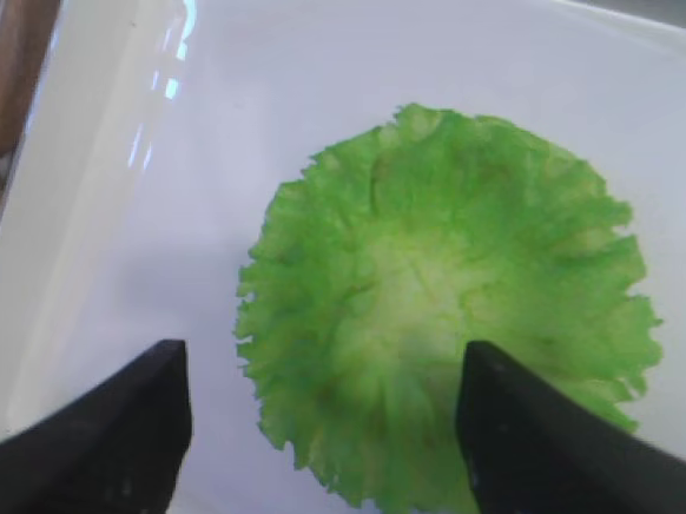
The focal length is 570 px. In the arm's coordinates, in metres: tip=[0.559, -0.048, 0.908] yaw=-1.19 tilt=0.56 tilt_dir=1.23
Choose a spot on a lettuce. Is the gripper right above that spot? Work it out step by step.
Lettuce: pixel (441, 295)
Going straight down, the gripper lands at: (396, 348)
Gap right in the picture ≈ 0.013 m
Gap up in the picture ≈ 0.016 m
Picture right, in the arm's axes = (cos(yaw), sin(yaw)) = (cos(-1.19), sin(-1.19)) = (0.372, -0.928)
Picture up, in the arm's axes = (-sin(yaw), cos(yaw)) = (0.928, 0.372)
Move = gap right × picture right + gap up × picture up = 0.013 × (0.372, -0.928) + 0.016 × (0.928, 0.372) = (0.020, -0.006) m
Target = tip + move = (0.559, -0.048) + (0.020, -0.006) = (0.579, -0.054) m
Distance to move = √(0.020² + (-0.006)²) = 0.021 m
Lined up (within 0.02 m)? 0.021 ≥ 0.02, so no
